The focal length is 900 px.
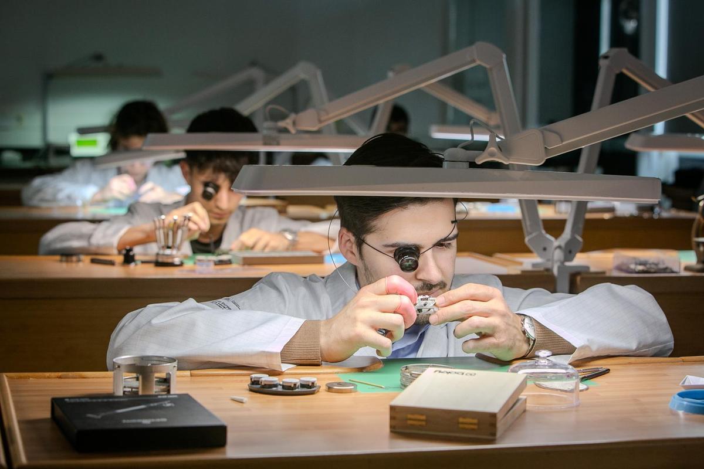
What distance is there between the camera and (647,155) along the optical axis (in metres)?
7.41

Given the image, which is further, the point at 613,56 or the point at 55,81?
the point at 55,81

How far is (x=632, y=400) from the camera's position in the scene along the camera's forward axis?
4.96 ft

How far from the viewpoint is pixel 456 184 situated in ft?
4.53

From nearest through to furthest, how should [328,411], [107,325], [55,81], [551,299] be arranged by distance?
[328,411], [551,299], [107,325], [55,81]

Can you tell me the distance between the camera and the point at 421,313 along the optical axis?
5.53 feet

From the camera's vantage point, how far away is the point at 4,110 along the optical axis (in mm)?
8039

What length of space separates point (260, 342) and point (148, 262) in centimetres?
161

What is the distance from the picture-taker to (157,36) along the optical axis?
27.0ft

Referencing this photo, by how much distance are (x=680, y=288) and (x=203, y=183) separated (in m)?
1.73

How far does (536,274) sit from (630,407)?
4.99 ft

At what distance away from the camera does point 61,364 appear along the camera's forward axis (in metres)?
2.82

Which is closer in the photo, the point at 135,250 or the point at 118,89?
the point at 135,250

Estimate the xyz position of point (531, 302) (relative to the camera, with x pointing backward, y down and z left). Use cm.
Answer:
(-209, 16, -42)

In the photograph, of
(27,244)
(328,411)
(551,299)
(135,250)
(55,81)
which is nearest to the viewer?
(328,411)

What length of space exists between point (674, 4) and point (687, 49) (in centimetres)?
54

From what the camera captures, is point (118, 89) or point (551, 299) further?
point (118, 89)

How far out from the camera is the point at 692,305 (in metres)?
2.97

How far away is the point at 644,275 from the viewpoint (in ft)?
9.64

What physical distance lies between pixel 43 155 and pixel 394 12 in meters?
3.58

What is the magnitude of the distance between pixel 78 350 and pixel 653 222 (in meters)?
3.29

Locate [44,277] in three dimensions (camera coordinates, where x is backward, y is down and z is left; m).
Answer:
(-2.78, 0.13, 0.95)

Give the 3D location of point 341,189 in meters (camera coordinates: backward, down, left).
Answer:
(-1.33, -0.07, 0.02)
